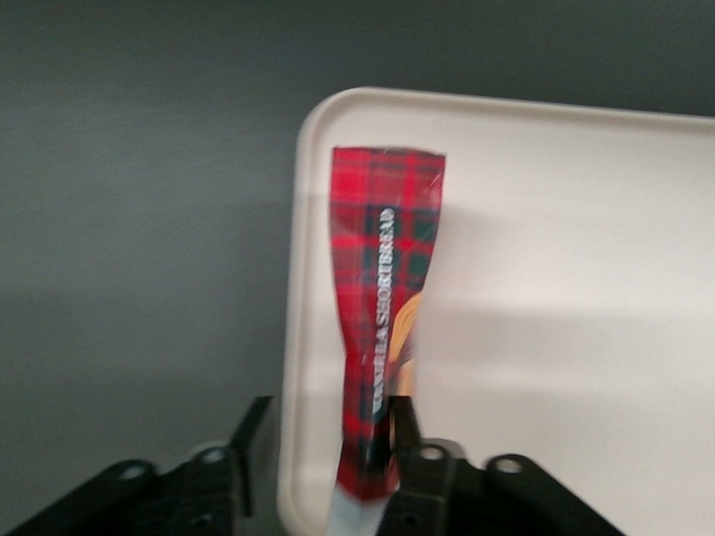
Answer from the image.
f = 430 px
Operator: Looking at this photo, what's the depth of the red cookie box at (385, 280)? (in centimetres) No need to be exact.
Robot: 15 centimetres
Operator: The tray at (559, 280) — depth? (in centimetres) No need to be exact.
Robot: 26 centimetres
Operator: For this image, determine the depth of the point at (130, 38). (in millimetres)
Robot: 240 millimetres
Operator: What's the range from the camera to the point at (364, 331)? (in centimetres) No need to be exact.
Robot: 15 centimetres
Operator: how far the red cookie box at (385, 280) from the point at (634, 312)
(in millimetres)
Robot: 193 millimetres
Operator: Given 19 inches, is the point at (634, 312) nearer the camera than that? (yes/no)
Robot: Yes
